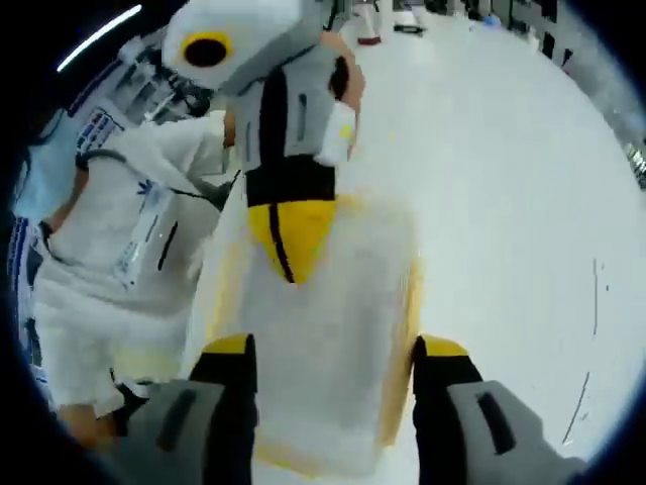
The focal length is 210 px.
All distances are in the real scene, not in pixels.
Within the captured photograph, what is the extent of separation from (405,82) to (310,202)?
39.7 cm

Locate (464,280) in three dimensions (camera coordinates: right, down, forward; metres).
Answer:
(0.132, 0.035, 0.183)

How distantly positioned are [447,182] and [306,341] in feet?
0.791

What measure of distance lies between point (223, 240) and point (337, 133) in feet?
0.791

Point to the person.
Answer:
(111, 253)

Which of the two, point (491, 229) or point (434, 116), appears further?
point (434, 116)

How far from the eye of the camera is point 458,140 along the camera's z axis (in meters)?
0.240

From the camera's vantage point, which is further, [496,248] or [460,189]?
[460,189]

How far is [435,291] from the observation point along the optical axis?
0.188 metres

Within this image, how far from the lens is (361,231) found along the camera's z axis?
22.9cm

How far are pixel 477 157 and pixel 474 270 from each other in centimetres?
16.1

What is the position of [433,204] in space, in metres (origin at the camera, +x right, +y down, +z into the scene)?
(0.113, -0.046, 0.219)

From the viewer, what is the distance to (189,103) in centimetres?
191.8

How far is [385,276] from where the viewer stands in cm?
20.6

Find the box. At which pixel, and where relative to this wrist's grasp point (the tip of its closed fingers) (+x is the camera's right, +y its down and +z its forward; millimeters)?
(333, 313), offset (-12, 12, 76)

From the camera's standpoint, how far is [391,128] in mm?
274

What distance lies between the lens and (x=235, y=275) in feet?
0.814

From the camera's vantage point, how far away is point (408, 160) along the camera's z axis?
247 mm

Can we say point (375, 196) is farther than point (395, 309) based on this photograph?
Yes
